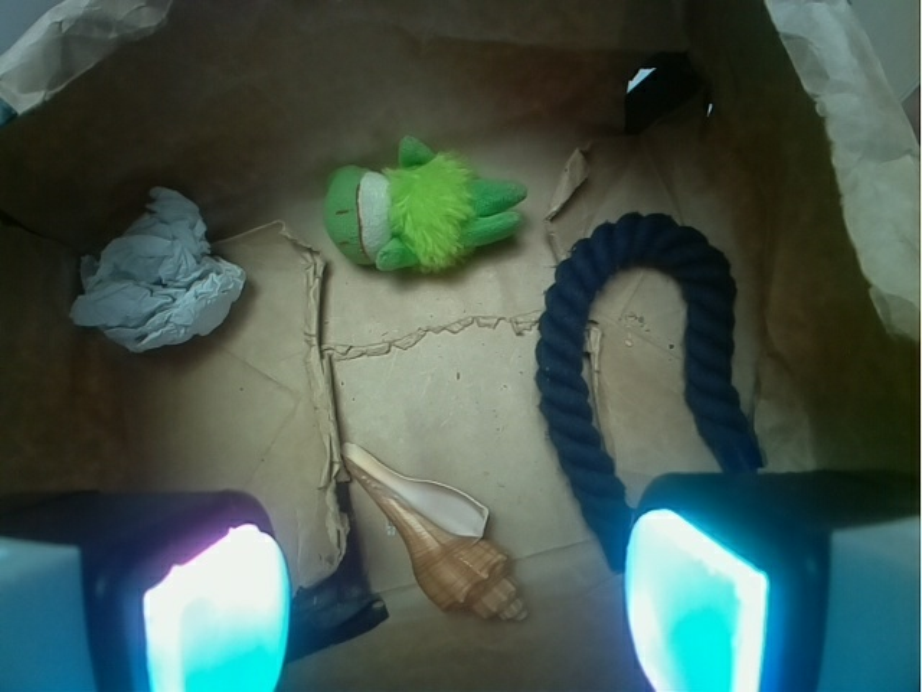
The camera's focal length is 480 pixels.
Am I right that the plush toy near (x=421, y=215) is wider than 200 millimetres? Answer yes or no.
no
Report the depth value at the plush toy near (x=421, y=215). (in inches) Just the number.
7.1
